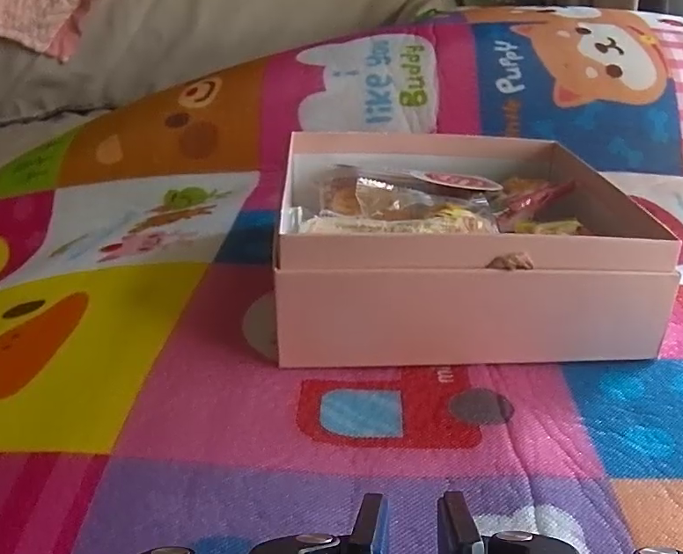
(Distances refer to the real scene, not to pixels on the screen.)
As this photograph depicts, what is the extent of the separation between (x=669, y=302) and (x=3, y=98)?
51.85 inches

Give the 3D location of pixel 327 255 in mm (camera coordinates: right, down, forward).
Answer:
(-6, -10, 291)

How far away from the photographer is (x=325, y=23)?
1.17 m

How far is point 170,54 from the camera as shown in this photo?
1.19m

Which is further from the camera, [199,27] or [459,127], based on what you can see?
[199,27]

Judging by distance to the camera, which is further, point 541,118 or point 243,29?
point 243,29

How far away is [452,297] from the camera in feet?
0.99

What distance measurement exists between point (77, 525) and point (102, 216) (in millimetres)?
403

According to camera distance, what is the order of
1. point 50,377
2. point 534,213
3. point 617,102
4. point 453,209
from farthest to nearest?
point 617,102 > point 534,213 > point 453,209 > point 50,377

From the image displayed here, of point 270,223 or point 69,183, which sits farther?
point 69,183

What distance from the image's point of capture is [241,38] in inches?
46.36

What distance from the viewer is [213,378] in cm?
29.8

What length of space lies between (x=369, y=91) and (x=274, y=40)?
0.67 metres

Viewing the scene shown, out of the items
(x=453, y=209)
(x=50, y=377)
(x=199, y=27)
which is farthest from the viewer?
(x=199, y=27)

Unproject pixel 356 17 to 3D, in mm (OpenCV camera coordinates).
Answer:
(20, -486, 1162)

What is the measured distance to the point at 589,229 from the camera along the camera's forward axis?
0.39m

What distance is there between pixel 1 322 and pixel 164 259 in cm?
11.6

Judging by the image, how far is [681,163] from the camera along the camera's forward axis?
1.866 ft

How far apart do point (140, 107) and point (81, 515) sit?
48.7cm

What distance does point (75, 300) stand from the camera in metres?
0.38

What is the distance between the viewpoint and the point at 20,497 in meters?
0.22

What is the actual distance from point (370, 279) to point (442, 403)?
0.06m

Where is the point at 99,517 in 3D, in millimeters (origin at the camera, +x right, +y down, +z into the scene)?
(-89, 84, 214)
